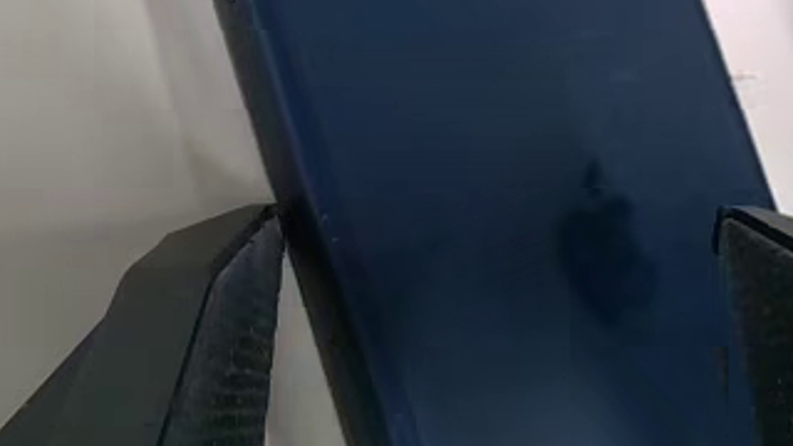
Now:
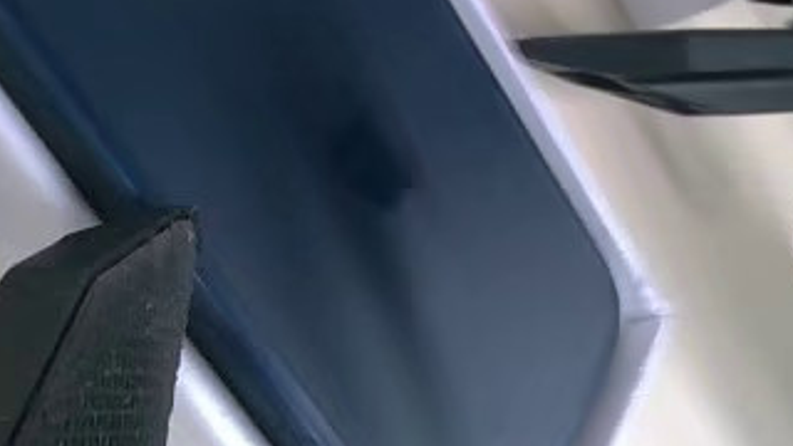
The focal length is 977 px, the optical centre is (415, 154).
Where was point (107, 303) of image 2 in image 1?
on the gripper
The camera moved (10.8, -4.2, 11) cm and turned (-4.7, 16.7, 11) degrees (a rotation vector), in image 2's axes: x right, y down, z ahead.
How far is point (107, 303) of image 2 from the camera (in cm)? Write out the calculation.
Same point in image 1: it moves with the camera, so can't triangulate
Estimated depth ~ 7.7 cm
